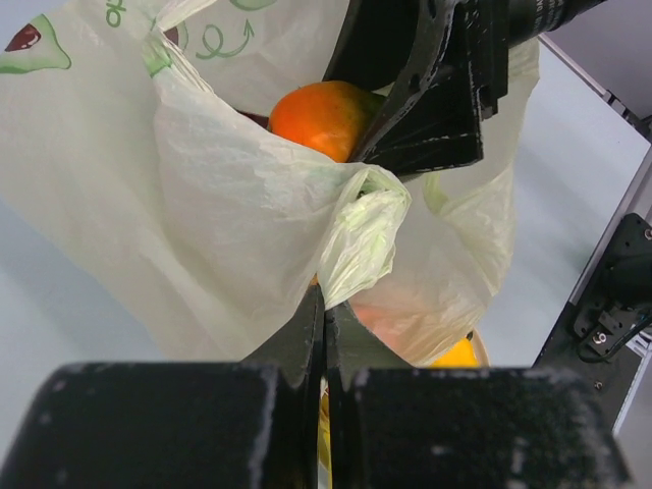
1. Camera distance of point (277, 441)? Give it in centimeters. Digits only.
4.5
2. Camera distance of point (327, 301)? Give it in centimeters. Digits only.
13.3
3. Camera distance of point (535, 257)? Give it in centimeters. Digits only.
49.6
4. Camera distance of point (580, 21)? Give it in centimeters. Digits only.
59.3
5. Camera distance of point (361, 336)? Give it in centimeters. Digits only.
10.3
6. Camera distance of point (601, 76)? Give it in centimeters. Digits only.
63.1
